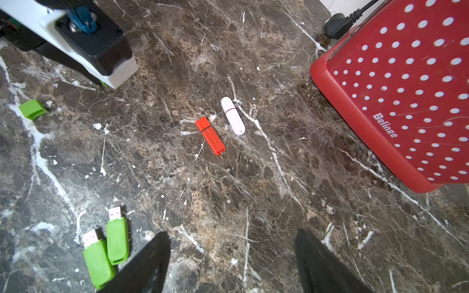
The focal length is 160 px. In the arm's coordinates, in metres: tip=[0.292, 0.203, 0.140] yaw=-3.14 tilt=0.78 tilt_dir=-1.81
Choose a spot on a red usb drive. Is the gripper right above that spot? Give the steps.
Red usb drive: pixel (202, 123)
Spot straight below the gripper: (212, 216)
Offset right in the picture ≈ -0.020 m
Offset up in the picture ≈ 0.116 m
Picture right, in the arm's axes = (cos(yaw), sin(yaw)) = (cos(-3.14), sin(-3.14)) = (-1.000, -0.002)
Picture up, in the arm's axes = (-sin(yaw), cos(yaw)) = (0.002, -1.000)
Move = offset right × picture right + offset up × picture up = -0.020 × (-1.000, -0.002) + 0.116 × (0.002, -1.000) = (0.020, -0.116) m
New position = tip + move = (0.292, 0.203) + (0.020, -0.116) = (0.312, 0.087) m
Length of the move = √(0.020² + (-0.116)²) = 0.118 m
Lined up (within 0.02 m)? 0.118 ≥ 0.02, so no
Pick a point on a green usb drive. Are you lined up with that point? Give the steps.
Green usb drive: pixel (116, 226)
Spot straight below the gripper: (212, 216)
Offset right in the picture ≈ -0.108 m
Offset up in the picture ≈ -0.009 m
Picture right, in the arm's axes = (cos(yaw), sin(yaw)) = (cos(-3.14), sin(-3.14)) = (-1.000, -0.002)
Picture up, in the arm's axes = (-sin(yaw), cos(yaw)) = (0.002, -1.000)
Move = offset right × picture right + offset up × picture up = -0.108 × (-1.000, -0.002) + (-0.009) × (0.002, -1.000) = (0.108, 0.009) m
New position = tip + move = (0.292, 0.203) + (0.108, 0.009) = (0.400, 0.212) m
Length of the move = √(0.108² + 0.009²) = 0.108 m
Lined up (within 0.02 m)? 0.108 ≥ 0.02, so no
